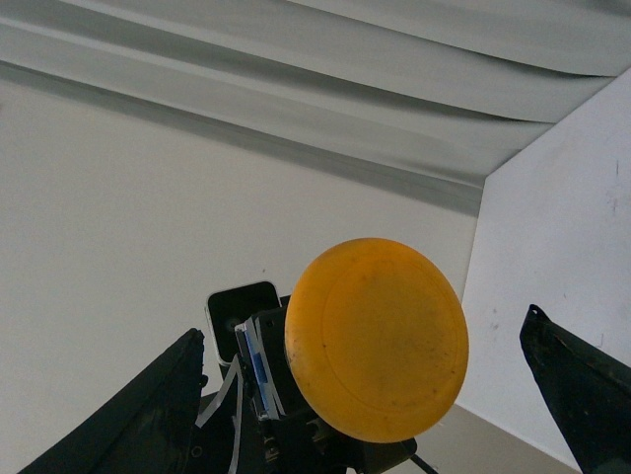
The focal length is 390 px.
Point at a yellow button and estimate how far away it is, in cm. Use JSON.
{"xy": [378, 341], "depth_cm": 7.5}
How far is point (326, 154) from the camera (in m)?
0.840
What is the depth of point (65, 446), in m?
0.064
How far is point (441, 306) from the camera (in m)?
0.079
